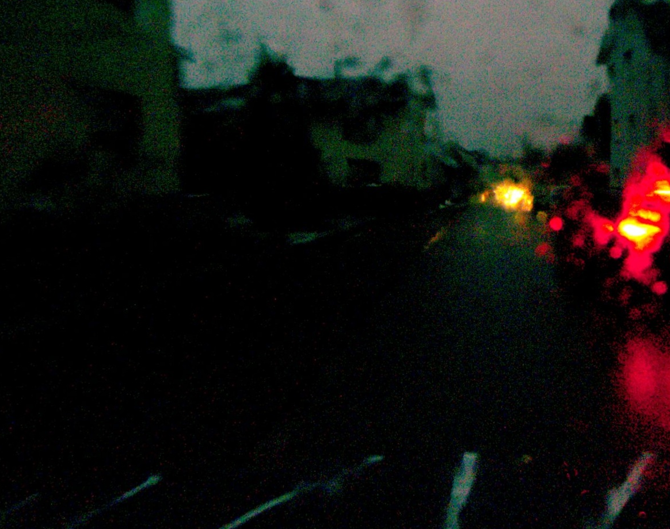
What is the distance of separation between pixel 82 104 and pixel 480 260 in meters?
7.98

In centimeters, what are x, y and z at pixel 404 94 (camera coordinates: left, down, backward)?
(-395, -992, -3012)

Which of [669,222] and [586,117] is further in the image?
[586,117]

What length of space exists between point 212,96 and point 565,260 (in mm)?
35042

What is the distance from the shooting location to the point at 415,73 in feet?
113

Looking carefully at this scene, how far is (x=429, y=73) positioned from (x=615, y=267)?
31010mm

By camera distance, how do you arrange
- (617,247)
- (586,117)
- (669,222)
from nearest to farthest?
(669,222), (617,247), (586,117)

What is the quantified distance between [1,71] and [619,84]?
26190 mm

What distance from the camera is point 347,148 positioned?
3131 centimetres

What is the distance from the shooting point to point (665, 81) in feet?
55.3

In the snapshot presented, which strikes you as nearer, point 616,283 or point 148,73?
point 616,283

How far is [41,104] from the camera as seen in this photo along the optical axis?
8782mm

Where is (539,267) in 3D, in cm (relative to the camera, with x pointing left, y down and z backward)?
(-386, 14, -957)

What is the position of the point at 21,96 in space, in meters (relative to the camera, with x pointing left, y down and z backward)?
(4.26, -2.40, -8.43)

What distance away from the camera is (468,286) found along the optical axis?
8.45 metres

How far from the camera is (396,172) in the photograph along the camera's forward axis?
30.6m

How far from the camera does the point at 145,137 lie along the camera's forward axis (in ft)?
37.9

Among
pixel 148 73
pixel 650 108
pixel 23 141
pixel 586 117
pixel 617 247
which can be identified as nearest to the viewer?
pixel 617 247

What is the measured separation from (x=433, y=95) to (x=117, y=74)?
29641mm

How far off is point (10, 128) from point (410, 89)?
25.8 meters

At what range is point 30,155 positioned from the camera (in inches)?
341

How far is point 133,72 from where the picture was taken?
1108 centimetres

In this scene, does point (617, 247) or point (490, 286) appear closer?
point (617, 247)
